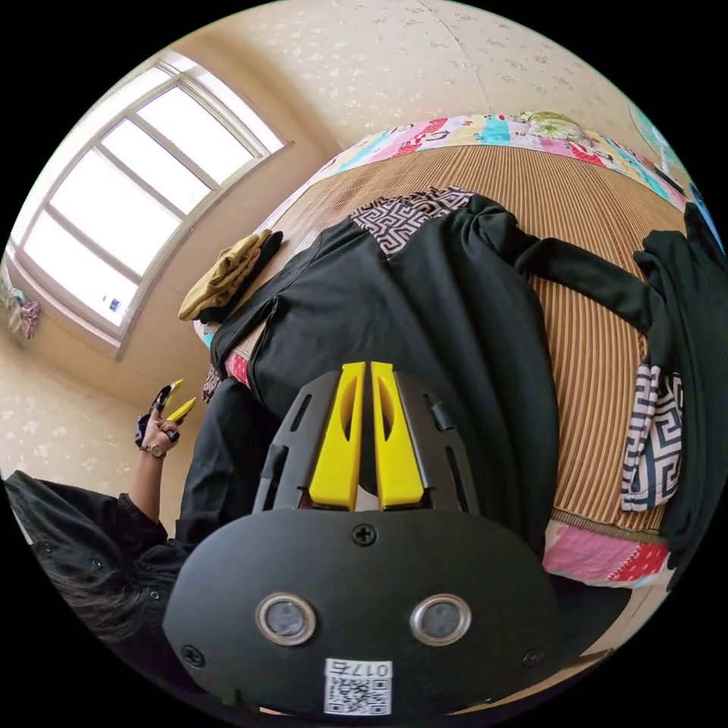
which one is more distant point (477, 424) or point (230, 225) point (230, 225)
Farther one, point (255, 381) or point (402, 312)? point (255, 381)
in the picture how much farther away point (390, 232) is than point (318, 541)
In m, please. 0.282
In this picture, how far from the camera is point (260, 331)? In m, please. 0.413
